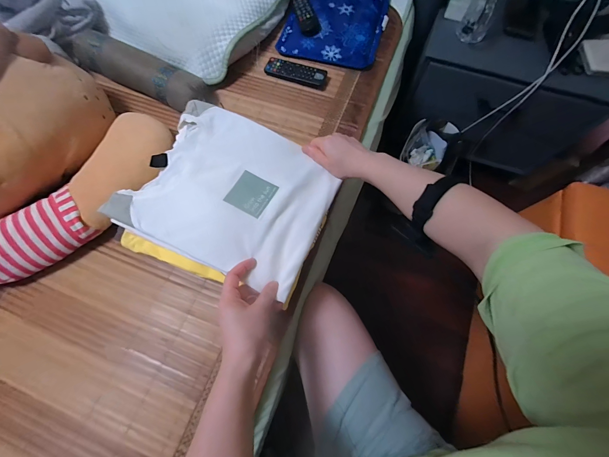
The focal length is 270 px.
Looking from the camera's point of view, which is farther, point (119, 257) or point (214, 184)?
point (119, 257)

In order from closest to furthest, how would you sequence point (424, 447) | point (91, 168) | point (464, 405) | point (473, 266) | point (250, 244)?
point (473, 266)
point (250, 244)
point (424, 447)
point (91, 168)
point (464, 405)

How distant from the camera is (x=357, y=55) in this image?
67.9cm

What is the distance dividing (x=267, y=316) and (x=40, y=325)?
44.4cm

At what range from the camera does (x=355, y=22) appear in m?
0.714

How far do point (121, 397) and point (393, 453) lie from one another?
1.432 ft

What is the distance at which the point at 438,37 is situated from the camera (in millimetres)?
843

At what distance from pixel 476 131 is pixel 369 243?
1.668 ft

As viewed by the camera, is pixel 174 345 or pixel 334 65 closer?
pixel 174 345

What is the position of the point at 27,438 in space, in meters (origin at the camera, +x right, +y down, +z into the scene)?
(-0.421, 0.318, 0.417)

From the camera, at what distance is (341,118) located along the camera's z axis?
24.62 inches

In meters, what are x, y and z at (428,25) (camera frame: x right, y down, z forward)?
(0.381, -0.624, 0.843)

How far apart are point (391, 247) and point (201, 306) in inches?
28.32

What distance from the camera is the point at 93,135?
21.98 inches

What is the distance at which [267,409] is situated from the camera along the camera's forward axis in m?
0.446

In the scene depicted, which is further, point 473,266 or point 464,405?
point 464,405

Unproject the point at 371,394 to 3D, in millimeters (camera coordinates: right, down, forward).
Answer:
(114, 283, 467)

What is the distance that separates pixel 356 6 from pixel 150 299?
86.7 centimetres

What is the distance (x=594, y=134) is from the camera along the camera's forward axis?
942mm

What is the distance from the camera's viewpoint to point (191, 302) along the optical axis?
1.612 ft

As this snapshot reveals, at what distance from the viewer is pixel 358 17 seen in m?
0.720

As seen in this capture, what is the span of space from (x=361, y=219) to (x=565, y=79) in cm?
70.8

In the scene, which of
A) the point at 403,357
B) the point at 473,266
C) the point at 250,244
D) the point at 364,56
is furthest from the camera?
the point at 403,357
